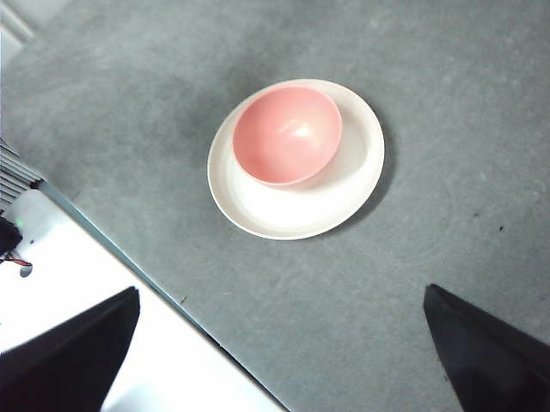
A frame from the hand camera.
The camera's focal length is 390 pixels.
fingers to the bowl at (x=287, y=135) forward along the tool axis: 356 millimetres
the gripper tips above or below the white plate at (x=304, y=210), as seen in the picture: below
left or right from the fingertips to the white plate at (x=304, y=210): right
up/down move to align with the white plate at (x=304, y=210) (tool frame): down by 88 millimetres
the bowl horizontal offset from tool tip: right by 6 millimetres
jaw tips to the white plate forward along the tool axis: 290 millimetres
